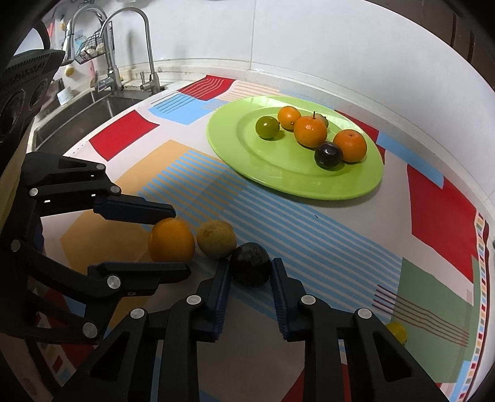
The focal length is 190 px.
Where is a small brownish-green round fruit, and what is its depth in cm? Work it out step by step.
Pixel: (215, 237)
Edges: (196, 239), (236, 239)
Size in the image = 236 - 196 = 40 px
Physical size ~ 2.5 cm
Distance from the camera = focal length * physical size / size in the image = 190 * 2.5 / 40 = 11.9 cm
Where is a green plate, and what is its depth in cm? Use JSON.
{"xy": [277, 164], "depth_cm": 18.7}
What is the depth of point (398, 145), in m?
0.236
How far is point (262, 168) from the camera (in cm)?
17.0
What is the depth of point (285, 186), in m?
0.153
